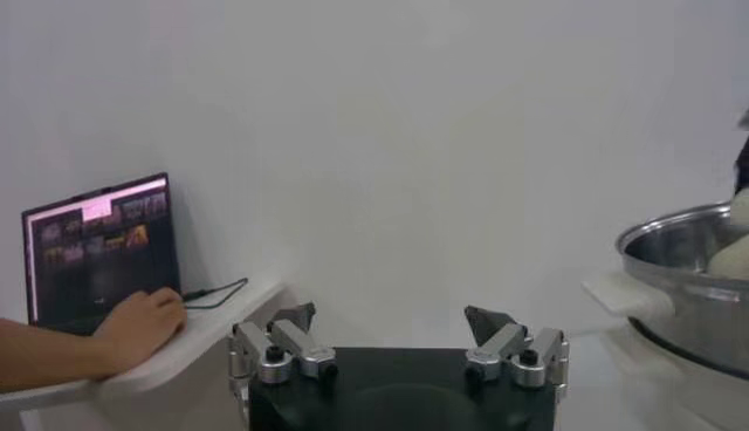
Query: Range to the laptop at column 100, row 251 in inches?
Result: ~29.2 inches
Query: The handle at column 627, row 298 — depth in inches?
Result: ~12.9 inches
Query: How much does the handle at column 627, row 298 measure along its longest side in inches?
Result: ~2.9 inches
